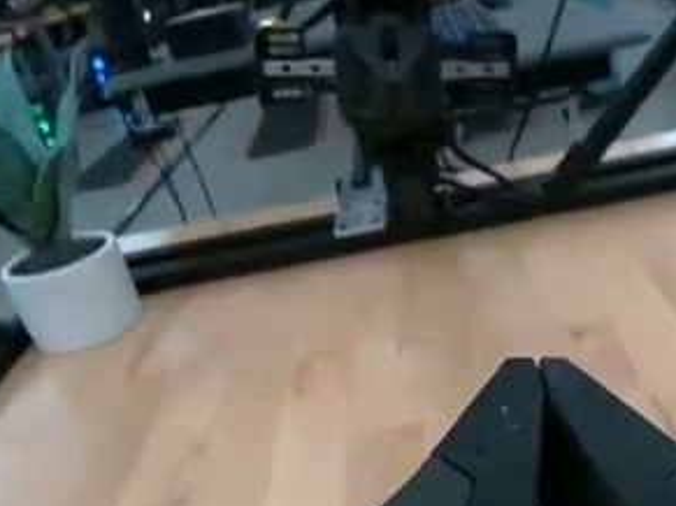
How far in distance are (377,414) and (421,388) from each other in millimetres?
36

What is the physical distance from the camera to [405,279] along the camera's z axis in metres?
0.68

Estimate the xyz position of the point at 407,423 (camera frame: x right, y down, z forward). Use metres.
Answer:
(0.045, 0.109, 0.479)

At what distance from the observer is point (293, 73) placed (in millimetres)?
537

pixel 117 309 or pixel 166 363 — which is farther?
pixel 117 309

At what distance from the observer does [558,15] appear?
1241mm

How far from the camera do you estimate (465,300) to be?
2.004ft

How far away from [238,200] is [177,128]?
7.480ft

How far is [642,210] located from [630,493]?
2.227 ft

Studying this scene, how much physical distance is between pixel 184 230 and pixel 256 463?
474 millimetres

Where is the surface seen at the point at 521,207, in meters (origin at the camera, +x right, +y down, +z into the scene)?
(0.181, -0.045, 0.727)

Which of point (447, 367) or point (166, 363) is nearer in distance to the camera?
point (447, 367)

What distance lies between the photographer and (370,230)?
746 mm

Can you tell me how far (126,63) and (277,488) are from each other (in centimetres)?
90.5

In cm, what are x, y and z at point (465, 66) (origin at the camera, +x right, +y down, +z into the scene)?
(9.2, -13.3, 53.2)

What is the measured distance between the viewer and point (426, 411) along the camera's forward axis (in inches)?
19.15

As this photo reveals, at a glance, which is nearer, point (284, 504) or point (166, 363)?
point (284, 504)

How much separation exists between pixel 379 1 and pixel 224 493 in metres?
0.34

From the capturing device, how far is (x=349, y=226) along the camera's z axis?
76.2 cm

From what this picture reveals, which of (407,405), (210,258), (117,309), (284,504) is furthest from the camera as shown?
(210,258)

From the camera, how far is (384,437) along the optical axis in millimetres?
473

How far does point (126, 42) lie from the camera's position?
3.918 ft

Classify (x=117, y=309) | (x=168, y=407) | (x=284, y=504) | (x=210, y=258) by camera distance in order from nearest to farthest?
(x=284, y=504), (x=168, y=407), (x=117, y=309), (x=210, y=258)
